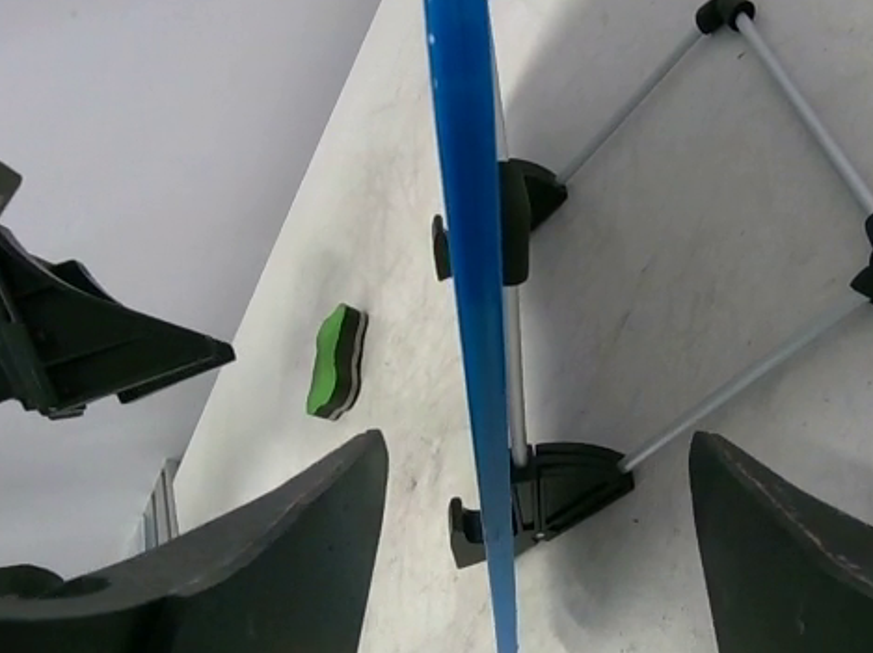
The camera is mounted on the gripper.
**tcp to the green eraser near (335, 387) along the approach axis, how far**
18.6 cm

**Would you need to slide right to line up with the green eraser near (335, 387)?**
nope

